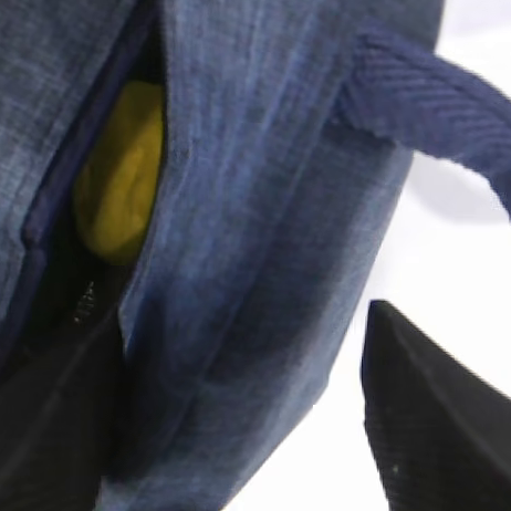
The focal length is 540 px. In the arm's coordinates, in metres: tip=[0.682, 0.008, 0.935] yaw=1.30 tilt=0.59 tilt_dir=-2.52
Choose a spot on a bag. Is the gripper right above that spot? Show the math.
Bag: at (54, 372)
Going straight down, the gripper lands at: (382, 260)
Error right in the picture ≈ -0.012 m
Error up in the picture ≈ 0.004 m
Picture right, in the arm's axes = (cos(yaw), sin(yaw)) = (cos(1.30), sin(1.30)) = (0.267, 0.964)
Picture up, in the arm's axes = (-sin(yaw), cos(yaw)) = (-0.964, 0.267)
Move = error right · picture right + error up · picture up = -0.012 · (0.267, 0.964) + 0.004 · (-0.964, 0.267) = (-0.007, -0.011) m
Target = tip + move = (0.682, 0.008) + (-0.007, -0.011) = (0.675, -0.003) m
Length of the move = √((-0.007)² + (-0.011)²) = 0.013 m
Lined up (within 0.02 m)? 0.013 < 0.02, so yes
